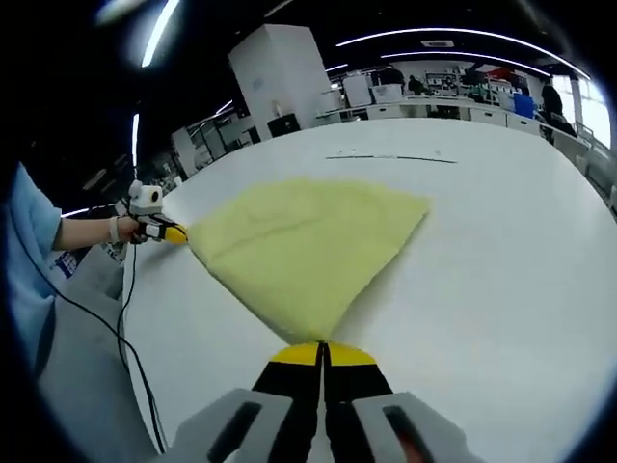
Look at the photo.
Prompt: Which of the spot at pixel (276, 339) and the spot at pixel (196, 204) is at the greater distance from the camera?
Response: The spot at pixel (196, 204)

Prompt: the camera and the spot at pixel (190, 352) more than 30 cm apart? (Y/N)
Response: N

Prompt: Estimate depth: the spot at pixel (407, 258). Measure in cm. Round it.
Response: 17 cm

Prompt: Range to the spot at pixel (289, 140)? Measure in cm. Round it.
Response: 93 cm

